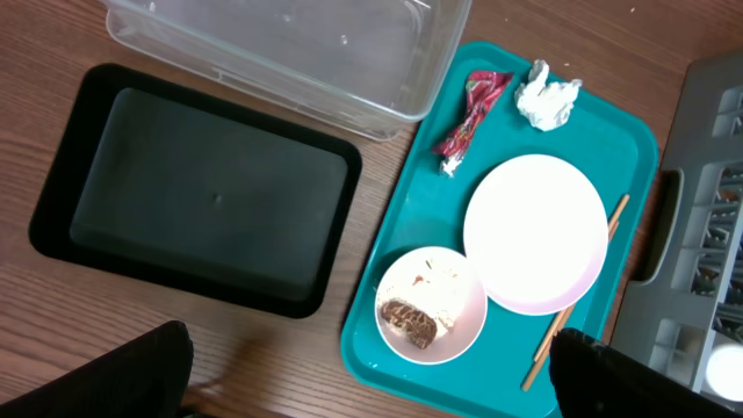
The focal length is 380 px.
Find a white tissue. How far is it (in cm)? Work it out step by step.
Pixel: (546, 100)
Edge pixels: (521, 84), (570, 110)
Span in pixels = √((570 - 521)² + (110 - 84)²) = 55 px
True span ≈ 6.4 cm
Depth = focal length · true span / span in pixels = 380 · 6.4 / 55 = 44.2 cm
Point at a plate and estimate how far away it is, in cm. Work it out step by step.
Pixel: (535, 221)
Edge pixels: (499, 166), (575, 301)
Span in pixels = √((575 - 499)² + (301 - 166)²) = 155 px
True span ≈ 18.6 cm
Depth = focal length · true span / span in pixels = 380 · 18.6 / 155 = 45.6 cm
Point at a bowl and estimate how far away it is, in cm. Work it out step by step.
Pixel: (430, 280)
Edge pixels: (400, 258), (459, 356)
Span in pixels = √((459 - 400)² + (356 - 258)²) = 114 px
True span ≈ 11.9 cm
Depth = focal length · true span / span in pixels = 380 · 11.9 / 114 = 39.7 cm
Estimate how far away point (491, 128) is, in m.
0.450
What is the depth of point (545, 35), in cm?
46.9
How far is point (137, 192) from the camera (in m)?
0.379
